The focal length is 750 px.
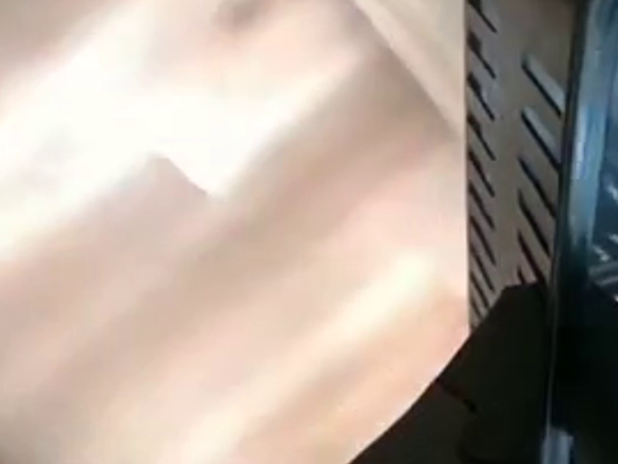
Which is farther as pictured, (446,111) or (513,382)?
(446,111)

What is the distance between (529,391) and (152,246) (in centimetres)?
31.7

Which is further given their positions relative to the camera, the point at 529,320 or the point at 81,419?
the point at 81,419

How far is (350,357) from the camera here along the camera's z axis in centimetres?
39.3

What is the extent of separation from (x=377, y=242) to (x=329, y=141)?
57 mm

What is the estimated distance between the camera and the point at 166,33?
0.35 metres

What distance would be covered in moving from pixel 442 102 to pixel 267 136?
0.09 meters

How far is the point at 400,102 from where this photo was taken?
0.36 metres

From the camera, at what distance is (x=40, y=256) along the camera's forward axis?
0.37 m

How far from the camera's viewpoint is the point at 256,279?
0.38 m

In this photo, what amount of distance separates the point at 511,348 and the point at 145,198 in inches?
11.98

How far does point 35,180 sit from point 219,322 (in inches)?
4.10

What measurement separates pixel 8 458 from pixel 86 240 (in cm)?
11.1

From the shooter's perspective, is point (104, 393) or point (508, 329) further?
point (104, 393)

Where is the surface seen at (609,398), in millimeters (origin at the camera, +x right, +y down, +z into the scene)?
(29, 16, 69)

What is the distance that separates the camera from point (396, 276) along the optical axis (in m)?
0.38

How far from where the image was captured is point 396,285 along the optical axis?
0.39 m

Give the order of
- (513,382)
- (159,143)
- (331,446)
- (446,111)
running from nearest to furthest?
(513,382)
(446,111)
(159,143)
(331,446)

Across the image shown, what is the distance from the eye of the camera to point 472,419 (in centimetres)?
6.5

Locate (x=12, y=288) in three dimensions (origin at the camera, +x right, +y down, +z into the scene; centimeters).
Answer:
(-12.9, 2.4, 37.5)

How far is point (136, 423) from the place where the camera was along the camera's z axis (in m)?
0.39

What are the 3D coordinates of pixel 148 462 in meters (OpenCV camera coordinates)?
(-0.075, 0.113, 0.399)

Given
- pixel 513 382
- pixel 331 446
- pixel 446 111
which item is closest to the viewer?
pixel 513 382
